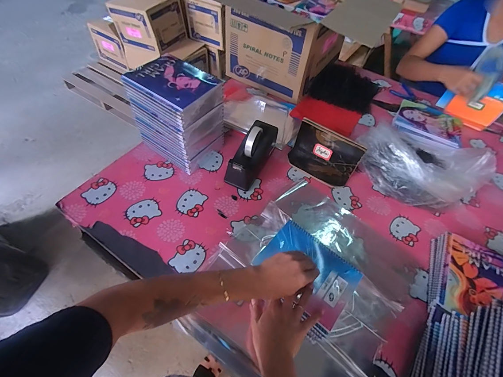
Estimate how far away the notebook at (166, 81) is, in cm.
62.8
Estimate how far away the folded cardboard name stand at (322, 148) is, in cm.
74.8
